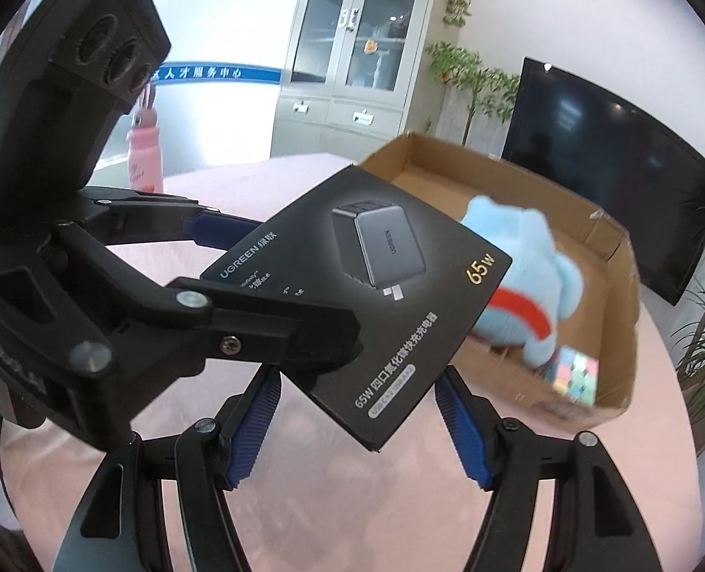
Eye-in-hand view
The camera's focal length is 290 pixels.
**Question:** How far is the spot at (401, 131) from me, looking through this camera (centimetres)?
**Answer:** About 111.1 centimetres.

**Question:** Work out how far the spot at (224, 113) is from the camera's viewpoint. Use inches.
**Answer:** Roughly 49.8 inches from the viewpoint.

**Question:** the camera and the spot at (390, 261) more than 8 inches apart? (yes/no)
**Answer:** No

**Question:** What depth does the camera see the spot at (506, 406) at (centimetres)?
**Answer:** Maybe 24.8 centimetres.

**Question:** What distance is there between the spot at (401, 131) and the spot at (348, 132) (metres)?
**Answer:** Somewhere around 0.276 metres.

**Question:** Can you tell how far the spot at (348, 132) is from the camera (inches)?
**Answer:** Close to 49.3 inches.

